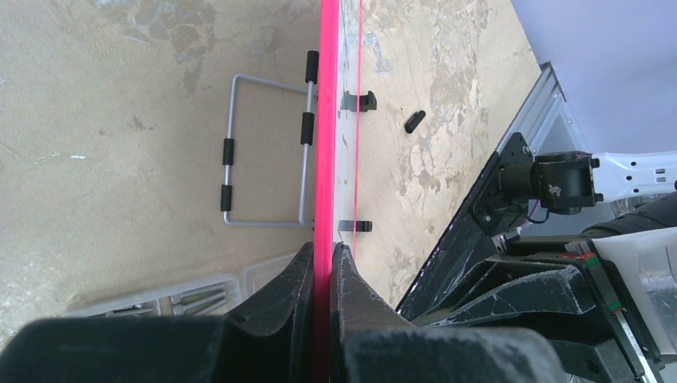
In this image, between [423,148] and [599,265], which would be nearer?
[599,265]

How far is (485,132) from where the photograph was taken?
0.584m

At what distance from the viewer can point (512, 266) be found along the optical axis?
0.221 metres

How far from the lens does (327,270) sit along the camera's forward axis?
107mm

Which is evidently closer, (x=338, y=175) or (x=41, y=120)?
(x=338, y=175)

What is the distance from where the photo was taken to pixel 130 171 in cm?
29.7

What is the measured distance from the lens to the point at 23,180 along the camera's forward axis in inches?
10.18

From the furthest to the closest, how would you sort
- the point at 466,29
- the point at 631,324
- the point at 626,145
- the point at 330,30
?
the point at 626,145 → the point at 466,29 → the point at 631,324 → the point at 330,30

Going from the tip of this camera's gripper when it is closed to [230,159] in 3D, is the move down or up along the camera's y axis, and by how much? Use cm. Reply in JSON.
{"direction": "up", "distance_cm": 6.0}

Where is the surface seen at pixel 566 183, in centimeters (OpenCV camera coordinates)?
(30.9, -1.6, 47.2)

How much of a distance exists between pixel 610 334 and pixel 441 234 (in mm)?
357

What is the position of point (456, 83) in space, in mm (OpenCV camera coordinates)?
(178, -176, 541)

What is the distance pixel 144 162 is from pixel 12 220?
9.9 cm

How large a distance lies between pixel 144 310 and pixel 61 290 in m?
0.063

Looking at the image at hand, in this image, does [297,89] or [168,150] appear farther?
[297,89]

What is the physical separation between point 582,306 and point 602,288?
0.044 ft

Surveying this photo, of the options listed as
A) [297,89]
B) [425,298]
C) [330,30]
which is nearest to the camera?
[330,30]

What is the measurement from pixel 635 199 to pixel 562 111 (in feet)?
1.168

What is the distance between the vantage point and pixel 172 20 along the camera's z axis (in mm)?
316

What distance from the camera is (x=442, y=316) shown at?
236 mm

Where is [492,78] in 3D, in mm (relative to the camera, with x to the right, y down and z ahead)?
(259, -203, 597)

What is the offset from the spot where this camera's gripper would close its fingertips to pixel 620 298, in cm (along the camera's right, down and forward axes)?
(14.2, 2.6, 1.6)

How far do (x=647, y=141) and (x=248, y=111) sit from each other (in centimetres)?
79.4

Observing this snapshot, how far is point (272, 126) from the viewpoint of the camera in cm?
37.1

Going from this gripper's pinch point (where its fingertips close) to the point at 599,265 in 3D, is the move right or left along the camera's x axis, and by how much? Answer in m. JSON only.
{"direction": "right", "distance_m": 0.134}

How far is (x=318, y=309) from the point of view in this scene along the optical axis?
0.335 feet

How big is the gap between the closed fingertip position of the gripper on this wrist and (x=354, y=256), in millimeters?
277
